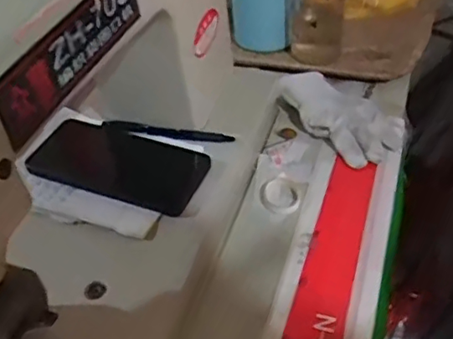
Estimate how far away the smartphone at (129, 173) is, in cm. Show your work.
Edge pixels: (43, 142), (198, 188)
True size across the view ≈ 15.8 cm
Size in the image = √((198 − 43)² + (188 − 142)²) = 162 px
Focal length ≈ 570 px
Depth = focal length × true size ÷ size in the image = 570 × 15.8 ÷ 162 = 55.6 cm
